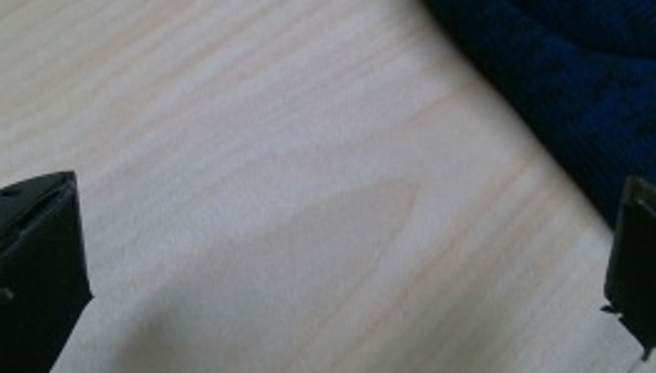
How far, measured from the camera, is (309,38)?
14.9cm

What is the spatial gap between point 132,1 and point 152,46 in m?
0.018

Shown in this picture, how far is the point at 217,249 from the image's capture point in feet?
0.401

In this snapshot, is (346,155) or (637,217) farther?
(346,155)

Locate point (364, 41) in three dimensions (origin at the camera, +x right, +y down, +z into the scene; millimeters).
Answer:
(10, -41, 150)

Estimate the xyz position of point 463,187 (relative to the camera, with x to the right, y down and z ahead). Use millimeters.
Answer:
(33, 0, 134)

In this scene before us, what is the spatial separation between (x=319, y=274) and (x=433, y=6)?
87mm

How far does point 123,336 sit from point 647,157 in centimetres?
12.4

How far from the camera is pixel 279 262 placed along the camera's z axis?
123 millimetres

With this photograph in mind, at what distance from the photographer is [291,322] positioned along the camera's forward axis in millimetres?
117

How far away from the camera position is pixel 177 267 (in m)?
0.120

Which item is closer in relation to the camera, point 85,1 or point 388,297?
point 388,297

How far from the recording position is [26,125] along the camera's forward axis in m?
0.130

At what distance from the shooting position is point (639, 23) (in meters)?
0.134

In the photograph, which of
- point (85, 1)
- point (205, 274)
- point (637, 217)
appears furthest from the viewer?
point (85, 1)

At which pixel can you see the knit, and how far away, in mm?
(637, 26), 134 mm

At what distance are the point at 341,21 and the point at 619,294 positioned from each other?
0.101 meters

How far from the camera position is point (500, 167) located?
13.8 cm
